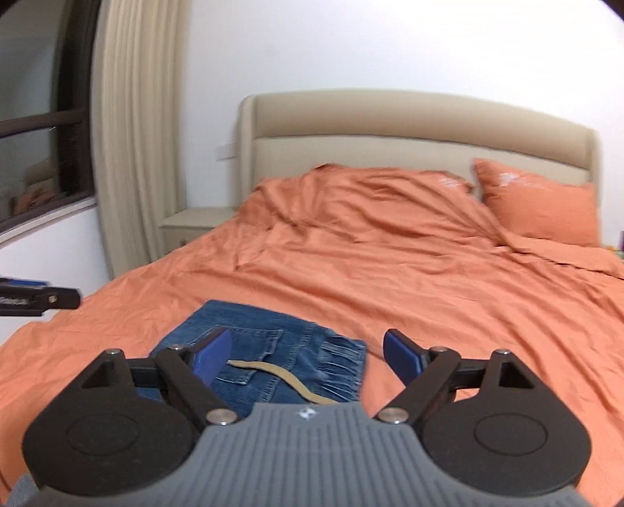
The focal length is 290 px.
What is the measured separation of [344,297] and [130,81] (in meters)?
1.41

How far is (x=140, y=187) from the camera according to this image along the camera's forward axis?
48.64 inches

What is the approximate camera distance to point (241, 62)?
1.32 meters

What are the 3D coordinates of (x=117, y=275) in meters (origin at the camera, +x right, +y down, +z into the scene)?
(-0.955, 0.063, 1.205)

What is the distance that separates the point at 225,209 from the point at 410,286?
1258mm

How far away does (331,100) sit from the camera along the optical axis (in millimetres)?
1225

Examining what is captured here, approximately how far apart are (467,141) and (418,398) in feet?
4.51

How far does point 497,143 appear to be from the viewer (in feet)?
3.47

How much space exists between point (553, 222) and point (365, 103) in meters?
0.97

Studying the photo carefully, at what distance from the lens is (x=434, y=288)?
63.4 cm

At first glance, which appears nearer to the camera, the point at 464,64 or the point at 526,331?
the point at 526,331

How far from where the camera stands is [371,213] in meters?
0.95

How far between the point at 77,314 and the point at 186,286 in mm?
273

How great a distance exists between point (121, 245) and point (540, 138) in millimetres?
2063

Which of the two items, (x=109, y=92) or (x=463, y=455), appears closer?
(x=463, y=455)

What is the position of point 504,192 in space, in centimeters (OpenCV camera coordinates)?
(77.6, -28.2, 96.2)

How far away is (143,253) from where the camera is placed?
1319mm

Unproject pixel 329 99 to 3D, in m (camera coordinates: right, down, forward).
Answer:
(0.083, -0.774, 1.227)

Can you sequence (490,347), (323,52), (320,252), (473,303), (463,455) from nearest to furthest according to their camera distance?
(463,455) < (490,347) < (473,303) < (320,252) < (323,52)

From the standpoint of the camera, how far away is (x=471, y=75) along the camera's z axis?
3.362 feet

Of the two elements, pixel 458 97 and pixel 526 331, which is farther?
pixel 458 97

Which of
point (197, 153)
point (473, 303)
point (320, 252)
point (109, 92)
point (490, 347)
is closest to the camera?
point (490, 347)

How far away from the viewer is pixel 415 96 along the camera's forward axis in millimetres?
1107
